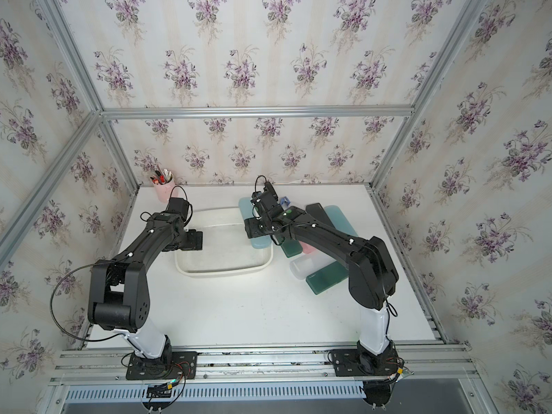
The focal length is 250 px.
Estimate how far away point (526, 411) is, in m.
0.617
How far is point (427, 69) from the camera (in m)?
0.879
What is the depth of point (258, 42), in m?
0.822
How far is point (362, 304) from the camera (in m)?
0.543
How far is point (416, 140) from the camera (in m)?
0.993
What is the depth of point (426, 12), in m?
0.760
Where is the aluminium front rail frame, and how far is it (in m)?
(297, 373), 0.739 m
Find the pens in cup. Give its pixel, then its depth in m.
(158, 178), 1.096 m
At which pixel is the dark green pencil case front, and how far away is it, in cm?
(320, 281), 90.9 cm
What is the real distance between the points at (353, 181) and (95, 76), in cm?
118.1
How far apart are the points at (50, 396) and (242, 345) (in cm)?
55.1
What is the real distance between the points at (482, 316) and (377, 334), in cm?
39.9
